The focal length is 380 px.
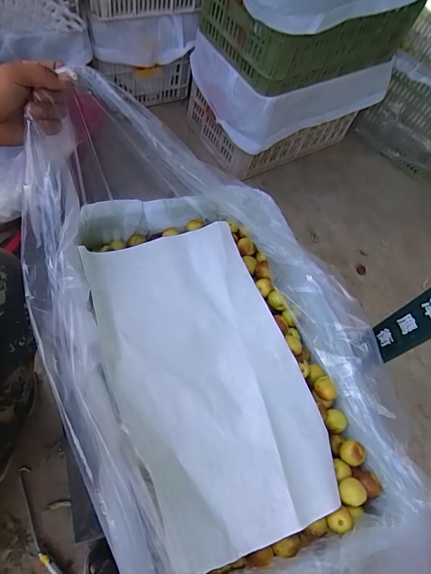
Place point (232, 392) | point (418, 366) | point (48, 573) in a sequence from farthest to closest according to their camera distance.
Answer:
point (418, 366) → point (48, 573) → point (232, 392)

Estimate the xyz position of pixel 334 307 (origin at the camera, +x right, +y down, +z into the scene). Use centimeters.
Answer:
(16.9, 3.2, 56.3)

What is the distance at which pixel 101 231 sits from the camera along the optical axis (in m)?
0.661

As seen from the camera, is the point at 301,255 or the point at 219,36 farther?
the point at 219,36

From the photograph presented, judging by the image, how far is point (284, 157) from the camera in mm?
1408

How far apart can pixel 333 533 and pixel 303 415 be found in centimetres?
14.5

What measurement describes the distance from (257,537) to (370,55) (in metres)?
1.277

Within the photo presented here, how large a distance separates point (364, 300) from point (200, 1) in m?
1.066

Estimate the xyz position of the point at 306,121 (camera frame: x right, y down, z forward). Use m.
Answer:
(0.273, -0.502, 1.210)

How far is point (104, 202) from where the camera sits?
65.1cm

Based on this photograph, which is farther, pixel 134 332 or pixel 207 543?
pixel 134 332

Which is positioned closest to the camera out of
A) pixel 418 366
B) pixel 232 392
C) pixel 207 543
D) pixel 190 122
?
pixel 207 543

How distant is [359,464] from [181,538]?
0.271 m

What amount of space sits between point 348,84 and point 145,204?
86.2cm

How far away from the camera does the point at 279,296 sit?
62.3 cm

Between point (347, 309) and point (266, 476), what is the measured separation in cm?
25.2

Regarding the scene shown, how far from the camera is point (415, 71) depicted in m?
1.282

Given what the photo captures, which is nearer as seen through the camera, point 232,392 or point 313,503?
point 313,503

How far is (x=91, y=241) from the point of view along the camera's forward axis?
677 mm

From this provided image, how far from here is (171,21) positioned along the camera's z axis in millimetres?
1226

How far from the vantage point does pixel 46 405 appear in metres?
0.904

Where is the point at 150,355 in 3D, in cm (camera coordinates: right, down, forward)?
(-9.4, 9.8, 53.0)

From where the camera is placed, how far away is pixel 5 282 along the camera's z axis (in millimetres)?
560
